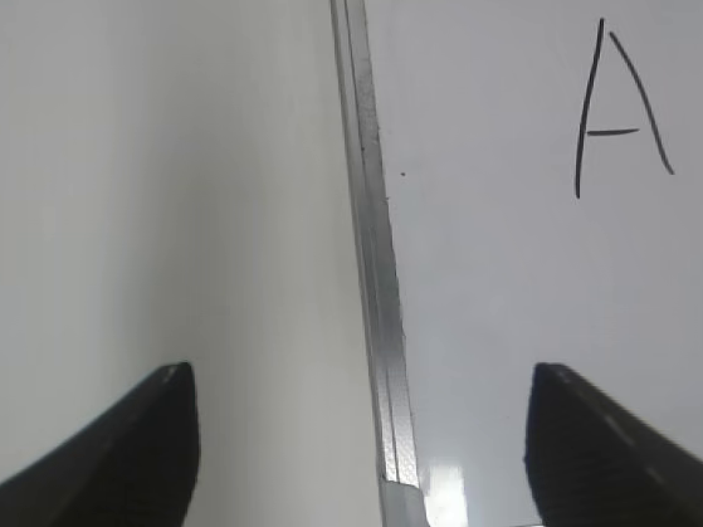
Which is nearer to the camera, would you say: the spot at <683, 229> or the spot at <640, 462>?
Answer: spot at <640, 462>
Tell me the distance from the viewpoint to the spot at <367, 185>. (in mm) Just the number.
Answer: 341
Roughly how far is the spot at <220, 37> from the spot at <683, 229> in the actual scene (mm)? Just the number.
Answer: 279
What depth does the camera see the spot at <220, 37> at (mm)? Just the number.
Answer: 354
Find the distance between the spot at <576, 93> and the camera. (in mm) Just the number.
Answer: 350
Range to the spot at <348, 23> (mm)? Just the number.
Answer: 353
